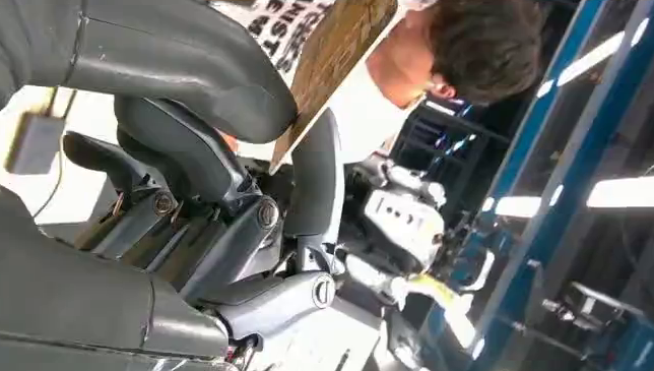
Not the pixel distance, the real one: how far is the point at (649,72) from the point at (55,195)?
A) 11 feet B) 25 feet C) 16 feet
C

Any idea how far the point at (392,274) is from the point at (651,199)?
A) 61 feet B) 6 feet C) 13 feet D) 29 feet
B

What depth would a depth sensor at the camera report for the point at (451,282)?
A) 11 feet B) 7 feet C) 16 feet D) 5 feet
B

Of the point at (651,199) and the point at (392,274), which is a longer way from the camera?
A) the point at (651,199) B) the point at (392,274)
A

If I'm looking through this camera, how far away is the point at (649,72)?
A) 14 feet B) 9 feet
A

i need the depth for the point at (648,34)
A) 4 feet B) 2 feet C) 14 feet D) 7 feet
C

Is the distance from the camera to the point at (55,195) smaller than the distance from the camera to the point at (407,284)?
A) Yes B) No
A

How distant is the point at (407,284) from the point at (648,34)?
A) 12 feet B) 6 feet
A

